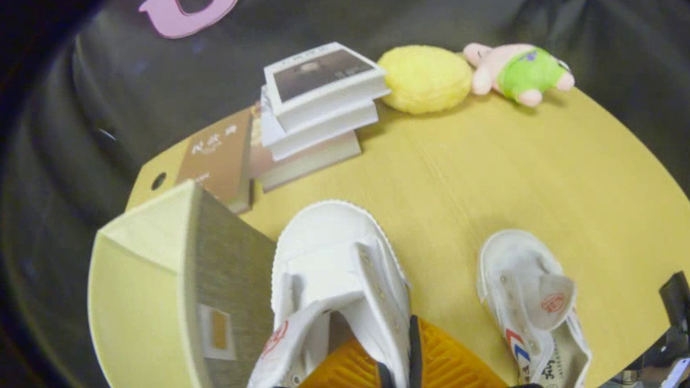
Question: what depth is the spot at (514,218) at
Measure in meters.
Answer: 0.279

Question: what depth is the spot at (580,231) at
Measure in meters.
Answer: 0.234

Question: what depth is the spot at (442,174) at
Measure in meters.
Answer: 0.351

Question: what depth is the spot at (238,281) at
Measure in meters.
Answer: 0.205

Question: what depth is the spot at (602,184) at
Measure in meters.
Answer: 0.256

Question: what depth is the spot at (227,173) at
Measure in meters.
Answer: 0.419

